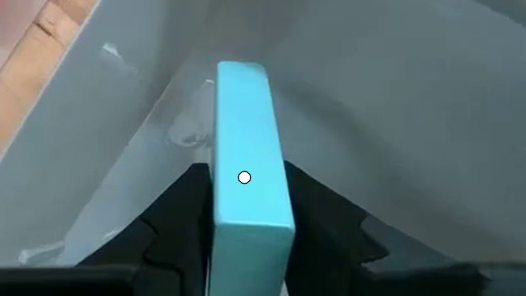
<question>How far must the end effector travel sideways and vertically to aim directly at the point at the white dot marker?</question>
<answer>left by 0.2 cm / up by 1.2 cm</answer>
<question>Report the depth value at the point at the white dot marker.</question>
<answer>8.6 cm</answer>
